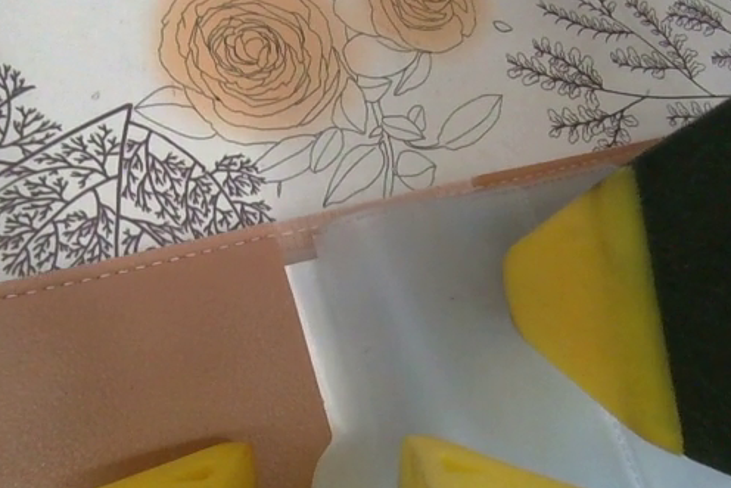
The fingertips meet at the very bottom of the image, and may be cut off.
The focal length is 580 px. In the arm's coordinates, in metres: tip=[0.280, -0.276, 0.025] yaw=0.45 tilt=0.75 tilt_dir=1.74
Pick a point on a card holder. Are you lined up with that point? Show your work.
Card holder: at (86, 375)
Going straight down, the gripper lands at: (315, 464)
Gap right in the picture ≈ -0.040 m
Gap up in the picture ≈ 0.015 m
Picture right, in the arm's axes = (cos(yaw), sin(yaw)) = (cos(0.45), sin(0.45)) = (0.900, 0.435)
Picture up, in the arm's axes = (-sin(yaw), cos(yaw)) = (-0.435, 0.900)
Move = gap right × picture right + gap up × picture up = -0.040 × (0.900, 0.435) + 0.015 × (-0.435, 0.900) = (-0.043, -0.004) m
New position = tip + move = (0.280, -0.276) + (-0.043, -0.004) = (0.237, -0.280) m
Length of the move = √((-0.043)² + (-0.004)²) = 0.043 m
Lined up (within 0.02 m)? 0.043 ≥ 0.02, so no
